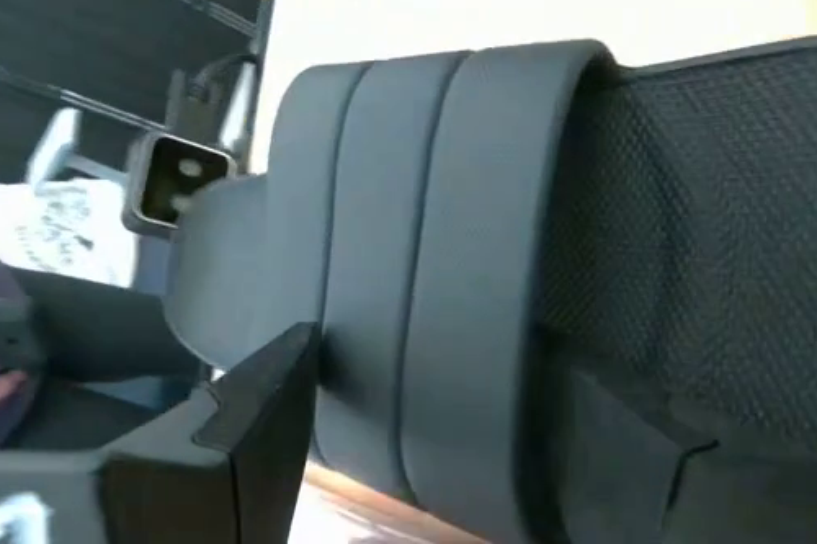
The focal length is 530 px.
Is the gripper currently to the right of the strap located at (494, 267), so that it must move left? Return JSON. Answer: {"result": false}
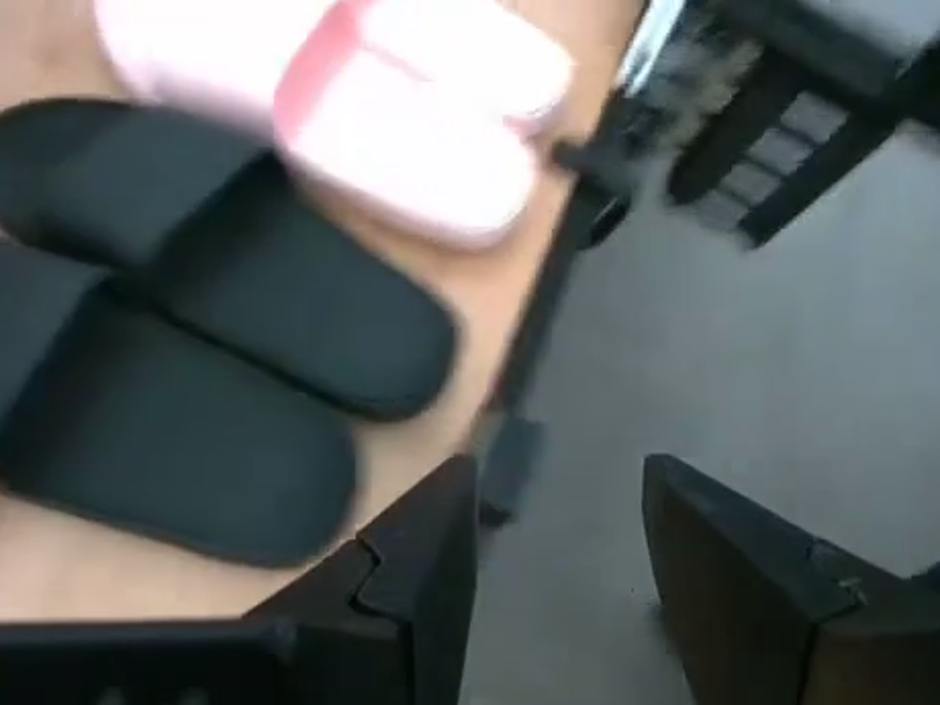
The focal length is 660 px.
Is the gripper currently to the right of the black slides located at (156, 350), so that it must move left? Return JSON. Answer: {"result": true}
